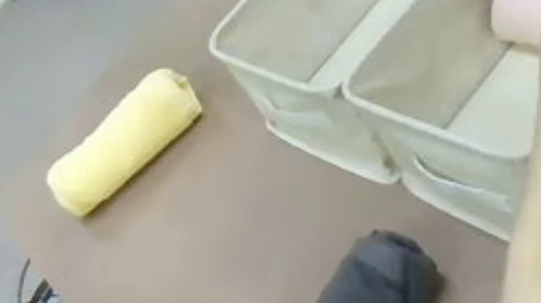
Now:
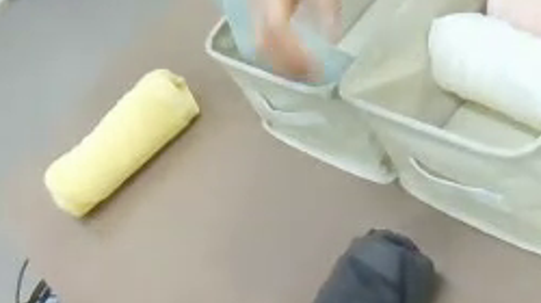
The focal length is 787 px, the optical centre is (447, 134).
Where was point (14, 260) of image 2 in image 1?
[15, 260]
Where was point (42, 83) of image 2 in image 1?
[45, 82]
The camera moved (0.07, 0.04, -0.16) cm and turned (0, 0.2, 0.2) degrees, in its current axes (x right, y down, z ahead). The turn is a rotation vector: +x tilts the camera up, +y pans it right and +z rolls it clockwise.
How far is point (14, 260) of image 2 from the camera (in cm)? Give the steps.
Match in image 1: (15, 260)
Lens distortion: too large to triangulate
Depth ≈ 239.6 cm
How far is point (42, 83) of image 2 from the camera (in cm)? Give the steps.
Match in image 1: (45, 82)
Lens distortion: too large to triangulate
Depth ≈ 307.2 cm
